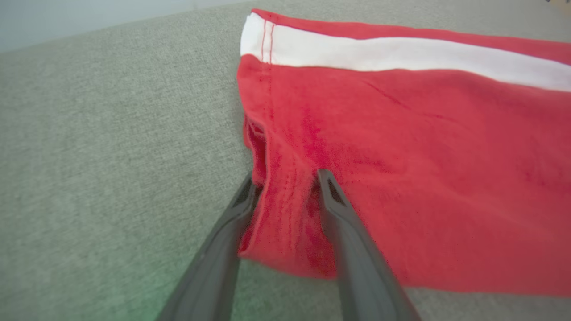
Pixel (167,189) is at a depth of 9.9cm.
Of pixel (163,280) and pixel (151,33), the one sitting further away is pixel (151,33).
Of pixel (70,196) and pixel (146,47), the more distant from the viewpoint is pixel (146,47).
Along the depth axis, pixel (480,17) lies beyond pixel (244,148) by 13.5cm.
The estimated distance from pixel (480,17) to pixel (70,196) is 42.0cm.
